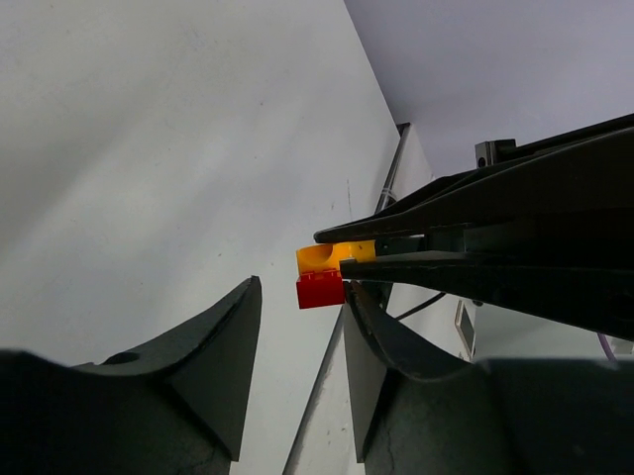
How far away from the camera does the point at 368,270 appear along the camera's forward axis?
159 mm

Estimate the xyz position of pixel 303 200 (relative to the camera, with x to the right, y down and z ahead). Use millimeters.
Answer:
(-14, -45, 443)

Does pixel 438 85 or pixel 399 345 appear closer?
pixel 399 345

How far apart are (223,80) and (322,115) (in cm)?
16.5

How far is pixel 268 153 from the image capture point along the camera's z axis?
1.307ft

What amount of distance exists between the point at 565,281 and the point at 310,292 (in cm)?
8.2

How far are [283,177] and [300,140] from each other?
0.059 m

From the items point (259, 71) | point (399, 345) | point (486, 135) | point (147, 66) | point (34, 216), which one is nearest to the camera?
point (399, 345)

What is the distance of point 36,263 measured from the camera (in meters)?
0.220

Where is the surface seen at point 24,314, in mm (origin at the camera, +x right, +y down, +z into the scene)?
(-163, 42, 214)

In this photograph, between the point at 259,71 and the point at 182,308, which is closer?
the point at 182,308

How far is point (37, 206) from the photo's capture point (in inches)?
8.77

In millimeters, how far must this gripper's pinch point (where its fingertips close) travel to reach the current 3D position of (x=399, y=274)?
40

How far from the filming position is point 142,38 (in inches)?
11.27

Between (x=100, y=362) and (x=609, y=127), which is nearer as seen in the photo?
(x=609, y=127)

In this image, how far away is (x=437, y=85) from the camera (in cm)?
65.5

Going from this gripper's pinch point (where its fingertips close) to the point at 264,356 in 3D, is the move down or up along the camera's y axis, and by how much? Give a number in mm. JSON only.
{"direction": "down", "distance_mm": 94}

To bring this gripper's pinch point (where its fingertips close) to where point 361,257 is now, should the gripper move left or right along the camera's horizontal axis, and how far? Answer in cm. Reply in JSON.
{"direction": "right", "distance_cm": 2.5}

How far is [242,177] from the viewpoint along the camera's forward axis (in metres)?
0.364

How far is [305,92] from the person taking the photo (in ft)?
1.515

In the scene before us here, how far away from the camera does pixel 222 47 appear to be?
0.354m

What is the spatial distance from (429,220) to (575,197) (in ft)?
0.156

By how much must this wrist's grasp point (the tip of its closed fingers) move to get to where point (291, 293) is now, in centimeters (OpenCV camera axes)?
(-2.0, 3.9, 26.5)

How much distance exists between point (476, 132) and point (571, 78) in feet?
0.524

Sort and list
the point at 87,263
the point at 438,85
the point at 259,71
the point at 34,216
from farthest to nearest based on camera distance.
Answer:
the point at 438,85 → the point at 259,71 → the point at 87,263 → the point at 34,216

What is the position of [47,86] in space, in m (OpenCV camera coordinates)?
(-0.162, -0.093, 0.231)

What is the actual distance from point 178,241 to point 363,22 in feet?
1.632
